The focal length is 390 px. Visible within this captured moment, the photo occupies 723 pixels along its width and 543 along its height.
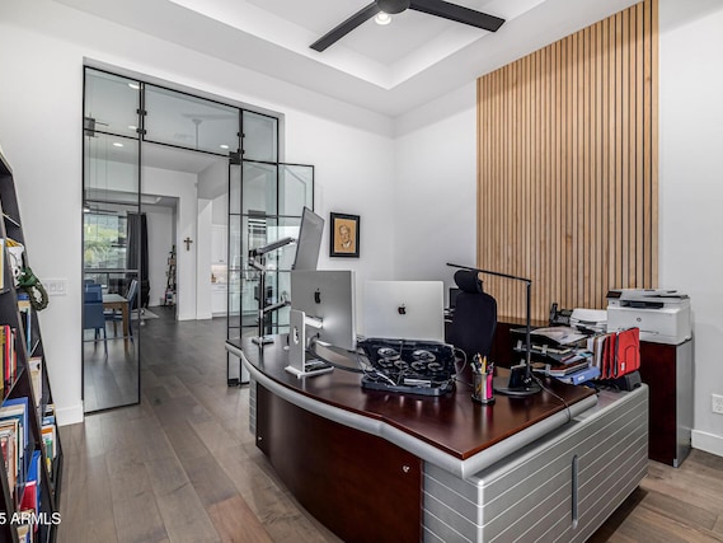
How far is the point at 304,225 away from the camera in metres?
2.57

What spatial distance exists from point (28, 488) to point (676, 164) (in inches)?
178

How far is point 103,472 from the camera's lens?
2625mm

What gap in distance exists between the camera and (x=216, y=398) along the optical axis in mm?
4020

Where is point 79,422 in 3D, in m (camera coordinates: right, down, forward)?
(-2.40, 1.29, 3.45)

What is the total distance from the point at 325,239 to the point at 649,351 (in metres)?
3.71

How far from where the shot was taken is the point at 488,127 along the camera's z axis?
4.51 m

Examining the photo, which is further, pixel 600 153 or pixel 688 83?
pixel 600 153

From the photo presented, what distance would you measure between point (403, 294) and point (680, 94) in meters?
2.89

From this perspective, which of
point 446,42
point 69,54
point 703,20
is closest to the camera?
point 703,20

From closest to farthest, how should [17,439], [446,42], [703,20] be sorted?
[17,439]
[703,20]
[446,42]

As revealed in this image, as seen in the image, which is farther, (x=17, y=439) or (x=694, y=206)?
(x=694, y=206)

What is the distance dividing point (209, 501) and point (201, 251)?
7.70 meters

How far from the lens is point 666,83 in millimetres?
3048

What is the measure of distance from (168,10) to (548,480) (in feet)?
14.4

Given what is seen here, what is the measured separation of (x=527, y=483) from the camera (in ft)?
4.72

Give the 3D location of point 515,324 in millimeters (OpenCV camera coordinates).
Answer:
(1493, 517, 3736)

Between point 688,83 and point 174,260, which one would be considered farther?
point 174,260

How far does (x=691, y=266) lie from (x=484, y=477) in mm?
2752

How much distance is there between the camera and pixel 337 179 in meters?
5.31

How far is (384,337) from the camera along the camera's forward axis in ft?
6.86

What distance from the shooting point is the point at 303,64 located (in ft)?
14.3

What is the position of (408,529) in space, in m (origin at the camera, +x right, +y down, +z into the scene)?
(0.18, 1.00, 1.52)
